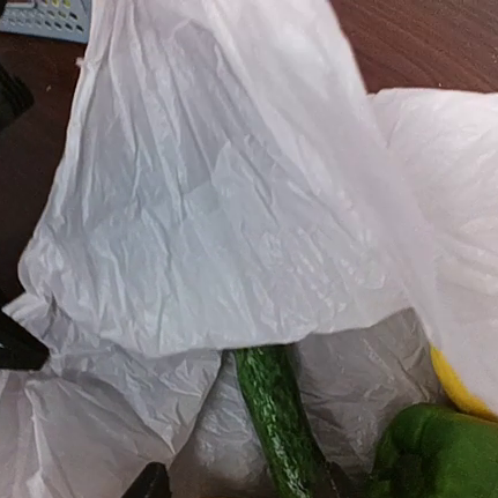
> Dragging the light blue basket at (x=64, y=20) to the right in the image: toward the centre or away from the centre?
toward the centre
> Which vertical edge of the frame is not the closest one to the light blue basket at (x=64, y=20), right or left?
right
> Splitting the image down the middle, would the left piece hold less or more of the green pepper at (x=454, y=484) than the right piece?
less
